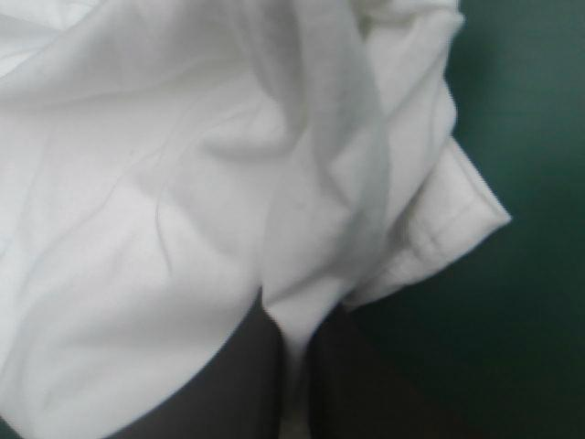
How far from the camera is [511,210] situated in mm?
101

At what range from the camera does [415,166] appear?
10.7cm

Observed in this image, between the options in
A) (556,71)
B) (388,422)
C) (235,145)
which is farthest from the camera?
(235,145)

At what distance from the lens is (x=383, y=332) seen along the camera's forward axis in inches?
4.62

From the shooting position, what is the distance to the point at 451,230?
106 millimetres

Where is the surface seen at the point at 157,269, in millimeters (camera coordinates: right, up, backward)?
(-40, -21, -135)

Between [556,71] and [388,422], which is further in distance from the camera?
[556,71]

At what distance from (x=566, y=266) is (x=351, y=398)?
2.27 inches

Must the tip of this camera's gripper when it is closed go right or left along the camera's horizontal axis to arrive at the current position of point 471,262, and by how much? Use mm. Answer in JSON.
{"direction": "right", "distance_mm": 41}

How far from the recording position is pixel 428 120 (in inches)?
4.17

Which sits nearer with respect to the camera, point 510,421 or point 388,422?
point 388,422

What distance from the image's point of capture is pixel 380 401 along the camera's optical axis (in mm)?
69

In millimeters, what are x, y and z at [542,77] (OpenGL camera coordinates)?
(53, 26, -96)

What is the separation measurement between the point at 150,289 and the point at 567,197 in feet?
0.357

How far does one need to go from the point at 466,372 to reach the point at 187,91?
0.377ft

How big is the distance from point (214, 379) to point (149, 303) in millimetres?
63

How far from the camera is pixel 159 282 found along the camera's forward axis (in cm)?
13.3

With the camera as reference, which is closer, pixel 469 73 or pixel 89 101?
pixel 469 73

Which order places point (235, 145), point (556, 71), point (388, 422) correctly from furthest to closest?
point (235, 145) > point (556, 71) > point (388, 422)

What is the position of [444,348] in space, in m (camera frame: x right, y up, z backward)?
(0.037, -0.036, -0.110)

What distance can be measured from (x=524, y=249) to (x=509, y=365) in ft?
0.088

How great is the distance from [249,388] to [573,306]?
0.071 m

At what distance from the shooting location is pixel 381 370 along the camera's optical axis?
0.079 m

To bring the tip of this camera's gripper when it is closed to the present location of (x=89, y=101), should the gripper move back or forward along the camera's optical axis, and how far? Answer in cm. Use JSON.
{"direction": "forward", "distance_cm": 4.4}

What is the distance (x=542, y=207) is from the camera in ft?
0.320

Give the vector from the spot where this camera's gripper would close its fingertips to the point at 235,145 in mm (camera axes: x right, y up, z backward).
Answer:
(-17, 47, -7)

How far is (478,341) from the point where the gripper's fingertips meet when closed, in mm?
45
